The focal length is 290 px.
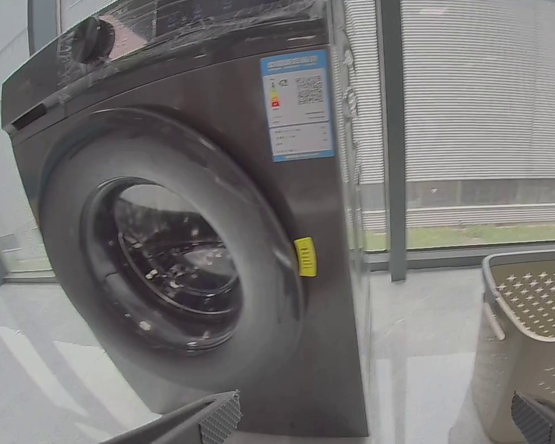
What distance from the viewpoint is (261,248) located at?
1.245 feet

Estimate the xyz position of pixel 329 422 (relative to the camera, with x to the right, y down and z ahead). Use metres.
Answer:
(0.083, 0.408, 0.510)

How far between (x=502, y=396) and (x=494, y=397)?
36 mm

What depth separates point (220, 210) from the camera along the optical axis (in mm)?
375

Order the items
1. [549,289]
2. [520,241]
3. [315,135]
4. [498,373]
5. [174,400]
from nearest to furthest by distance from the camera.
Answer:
[315,135], [498,373], [549,289], [174,400], [520,241]

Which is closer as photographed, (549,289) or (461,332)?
(549,289)

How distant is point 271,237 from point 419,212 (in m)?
0.904

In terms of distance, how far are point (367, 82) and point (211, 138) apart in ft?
2.475

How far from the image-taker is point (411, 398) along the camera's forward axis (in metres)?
0.574

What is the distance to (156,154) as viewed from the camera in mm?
374

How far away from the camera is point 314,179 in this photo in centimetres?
32.1

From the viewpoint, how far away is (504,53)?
73.6 cm

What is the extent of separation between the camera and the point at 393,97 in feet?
2.609

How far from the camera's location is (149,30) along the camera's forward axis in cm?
30.4

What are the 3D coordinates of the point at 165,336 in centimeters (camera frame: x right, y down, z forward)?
(-21.7, 20.4, 52.8)

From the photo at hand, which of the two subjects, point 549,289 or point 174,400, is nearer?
point 549,289

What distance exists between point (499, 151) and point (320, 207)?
3.225 ft

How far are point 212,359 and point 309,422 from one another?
0.782 ft

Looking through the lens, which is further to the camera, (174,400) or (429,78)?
(429,78)

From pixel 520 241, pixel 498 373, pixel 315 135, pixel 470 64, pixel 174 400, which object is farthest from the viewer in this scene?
pixel 520 241

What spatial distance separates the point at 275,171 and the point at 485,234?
3.682 ft

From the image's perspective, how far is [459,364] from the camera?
2.006 ft

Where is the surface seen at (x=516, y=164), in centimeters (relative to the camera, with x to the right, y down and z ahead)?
(90.4, -25.0, 87.4)
